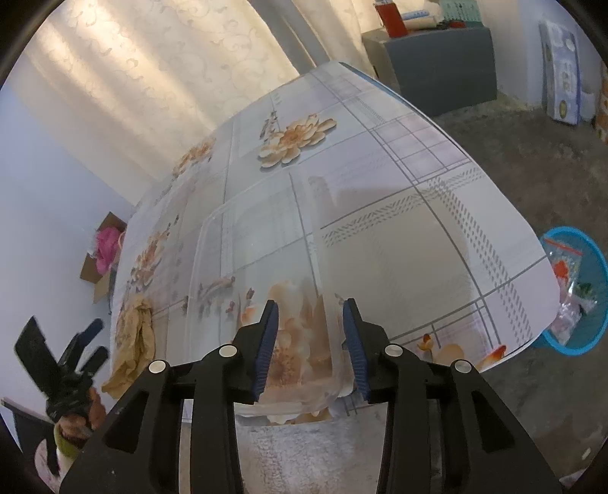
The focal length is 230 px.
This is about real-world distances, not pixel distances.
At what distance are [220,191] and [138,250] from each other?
24.2 centimetres

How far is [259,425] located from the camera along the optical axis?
12.7 cm

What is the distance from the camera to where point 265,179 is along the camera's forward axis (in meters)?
0.251

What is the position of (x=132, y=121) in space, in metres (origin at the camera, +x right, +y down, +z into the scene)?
(-0.917, -0.669, 0.802)

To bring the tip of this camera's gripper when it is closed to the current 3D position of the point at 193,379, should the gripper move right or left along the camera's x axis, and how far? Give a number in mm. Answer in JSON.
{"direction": "left", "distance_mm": 43}

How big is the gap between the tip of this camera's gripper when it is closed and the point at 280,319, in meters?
0.038

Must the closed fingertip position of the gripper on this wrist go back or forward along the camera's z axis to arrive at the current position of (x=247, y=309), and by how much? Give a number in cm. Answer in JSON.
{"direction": "forward", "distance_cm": 4.7}

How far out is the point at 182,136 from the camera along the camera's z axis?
3.186ft

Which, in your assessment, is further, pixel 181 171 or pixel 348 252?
pixel 181 171

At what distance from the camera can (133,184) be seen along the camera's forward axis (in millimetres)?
1037

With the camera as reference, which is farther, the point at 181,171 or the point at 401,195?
the point at 181,171

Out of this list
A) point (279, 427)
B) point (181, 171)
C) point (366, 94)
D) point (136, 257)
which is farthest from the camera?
point (181, 171)

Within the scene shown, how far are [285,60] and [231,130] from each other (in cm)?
70.8

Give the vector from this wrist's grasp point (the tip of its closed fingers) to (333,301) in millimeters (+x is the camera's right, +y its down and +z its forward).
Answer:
(13, -4, 17)

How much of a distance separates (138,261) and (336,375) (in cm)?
40.2

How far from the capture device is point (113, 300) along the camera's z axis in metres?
0.345

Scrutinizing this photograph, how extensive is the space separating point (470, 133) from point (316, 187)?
871mm

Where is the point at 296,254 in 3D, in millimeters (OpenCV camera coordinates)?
(-10, 3, 179)

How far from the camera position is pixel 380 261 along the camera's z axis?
144 mm

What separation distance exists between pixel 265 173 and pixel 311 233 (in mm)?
119

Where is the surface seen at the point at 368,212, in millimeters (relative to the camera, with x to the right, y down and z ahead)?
(42, -28, 167)

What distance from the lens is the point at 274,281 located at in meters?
0.177

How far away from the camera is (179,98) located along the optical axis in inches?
31.42

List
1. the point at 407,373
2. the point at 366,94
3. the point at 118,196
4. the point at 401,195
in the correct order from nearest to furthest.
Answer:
1. the point at 407,373
2. the point at 401,195
3. the point at 366,94
4. the point at 118,196

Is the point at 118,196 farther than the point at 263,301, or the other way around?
the point at 118,196

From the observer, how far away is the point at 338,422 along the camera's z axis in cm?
11.0

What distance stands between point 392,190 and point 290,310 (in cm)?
11.5
